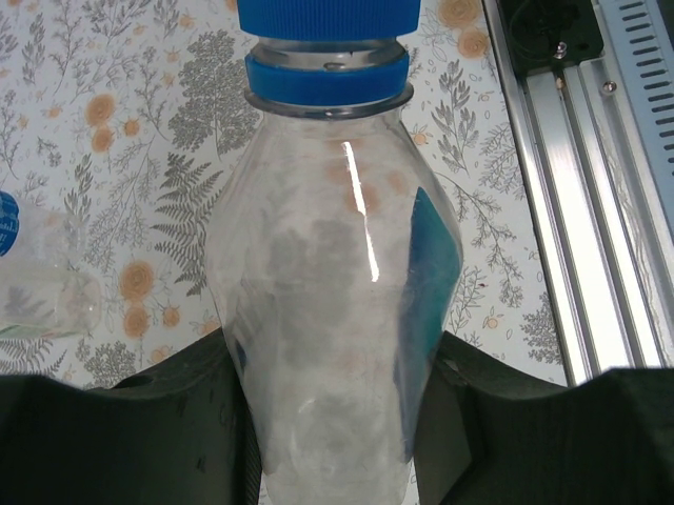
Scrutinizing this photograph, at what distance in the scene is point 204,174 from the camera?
1.374ft

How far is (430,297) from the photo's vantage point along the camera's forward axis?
0.082 metres

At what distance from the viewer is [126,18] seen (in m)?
0.496

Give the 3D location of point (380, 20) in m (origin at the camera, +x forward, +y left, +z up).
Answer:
(0.061, -0.007, 0.035)

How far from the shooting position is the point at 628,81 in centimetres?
33.7

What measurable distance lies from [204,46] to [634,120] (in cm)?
42.4

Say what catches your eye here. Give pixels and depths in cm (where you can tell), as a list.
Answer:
- blue cap (329,16): 5.9 cm
- clear bottle (328,296)

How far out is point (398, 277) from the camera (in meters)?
0.077

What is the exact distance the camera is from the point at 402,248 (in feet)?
0.251

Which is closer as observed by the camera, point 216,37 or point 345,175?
point 345,175

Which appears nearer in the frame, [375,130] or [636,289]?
[375,130]

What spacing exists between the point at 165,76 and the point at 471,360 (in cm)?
48.5

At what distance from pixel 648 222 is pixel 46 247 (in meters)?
0.568

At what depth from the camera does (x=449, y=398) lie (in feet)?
0.261

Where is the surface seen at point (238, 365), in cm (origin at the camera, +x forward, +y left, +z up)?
(9.0, 2.1, -2.5)

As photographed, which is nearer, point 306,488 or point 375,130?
point 375,130

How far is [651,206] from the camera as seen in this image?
0.313 m

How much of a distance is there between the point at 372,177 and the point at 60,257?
476 mm
